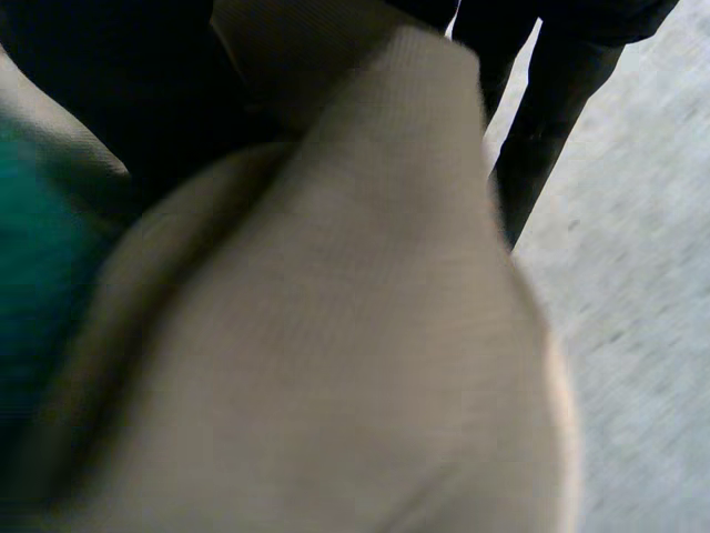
(1) Which is at less depth: point [680, 284] or point [639, 508]? Reply in plain English.
Solution: Point [639, 508] is closest.
(2) Is point [695, 379] less than 0.2 meters from the camera? (Y/N)
Solution: N
(3) Need depth of point [661, 403] from the camera. Answer in m. Reply in plain English.
Solution: About 0.433 meters.
(4) Where along the depth axis is point [673, 254], counting from the camera in m? Reply in plain English.
Solution: Somewhere near 0.480 meters.
(5) Depth to point [608, 250], please. Answer in m. Reply in plain English.
Solution: Estimated at 0.492 meters.
(6) What depth would a depth sensor at the camera report for point [621, 503] in m? Reply in plain English.
Solution: Maybe 0.410 meters.
(7) Estimate how far point [608, 250] lies from point [680, 284] in the physical scene. Answer in m. Reply in plain English.
Solution: 0.079 meters
